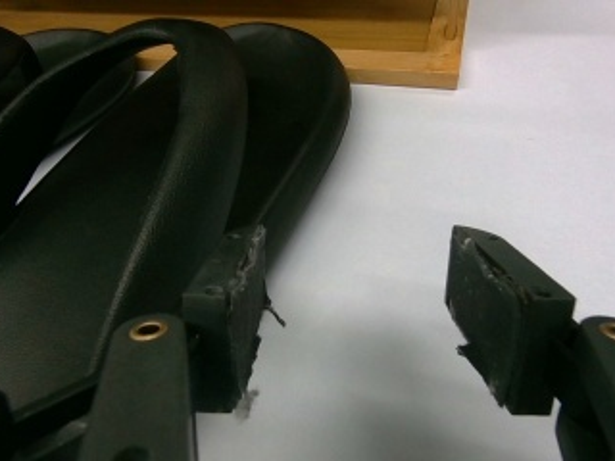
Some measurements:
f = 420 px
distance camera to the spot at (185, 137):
13.0 centimeters
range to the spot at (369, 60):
23.2 centimeters
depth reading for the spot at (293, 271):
16.2 centimeters
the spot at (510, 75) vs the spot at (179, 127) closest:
the spot at (179, 127)
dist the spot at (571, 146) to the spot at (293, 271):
13.8 centimeters
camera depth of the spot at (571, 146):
18.4 centimeters
